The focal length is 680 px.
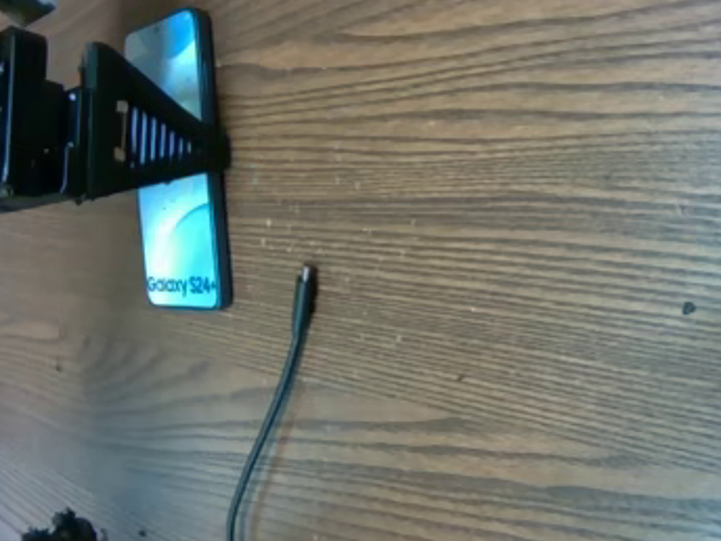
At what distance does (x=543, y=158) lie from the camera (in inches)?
9.62

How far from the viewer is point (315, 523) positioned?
1.149 feet

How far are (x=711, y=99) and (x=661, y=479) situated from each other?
127 mm

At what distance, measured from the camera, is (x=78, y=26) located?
47.7cm

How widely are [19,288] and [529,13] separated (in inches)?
19.12

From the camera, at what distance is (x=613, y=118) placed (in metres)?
0.224

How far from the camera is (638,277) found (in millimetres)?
222

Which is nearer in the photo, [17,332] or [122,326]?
[122,326]

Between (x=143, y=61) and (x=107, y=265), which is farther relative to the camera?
(x=107, y=265)

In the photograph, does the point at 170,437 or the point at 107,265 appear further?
the point at 107,265

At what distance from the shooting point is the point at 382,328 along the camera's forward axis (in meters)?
0.307

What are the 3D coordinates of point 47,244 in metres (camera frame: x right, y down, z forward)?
(-0.228, -0.018, 0.539)

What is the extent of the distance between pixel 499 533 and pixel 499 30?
0.652ft

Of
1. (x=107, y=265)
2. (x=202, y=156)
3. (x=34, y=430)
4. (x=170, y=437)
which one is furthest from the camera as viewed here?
(x=34, y=430)

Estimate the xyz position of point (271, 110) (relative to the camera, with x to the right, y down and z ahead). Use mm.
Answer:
(-42, -79, 349)

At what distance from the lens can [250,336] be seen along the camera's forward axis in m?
0.376

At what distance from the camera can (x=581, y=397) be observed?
24.0 cm

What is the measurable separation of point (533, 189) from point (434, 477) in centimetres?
13.2

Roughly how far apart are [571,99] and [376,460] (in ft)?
0.598

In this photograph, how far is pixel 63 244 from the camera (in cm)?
52.0

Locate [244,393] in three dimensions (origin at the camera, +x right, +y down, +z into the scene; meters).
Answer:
(-0.062, 0.068, 0.384)

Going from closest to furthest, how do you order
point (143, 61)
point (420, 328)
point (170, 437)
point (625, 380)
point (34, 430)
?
point (625, 380), point (420, 328), point (143, 61), point (170, 437), point (34, 430)

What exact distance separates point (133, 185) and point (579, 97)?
0.672 feet
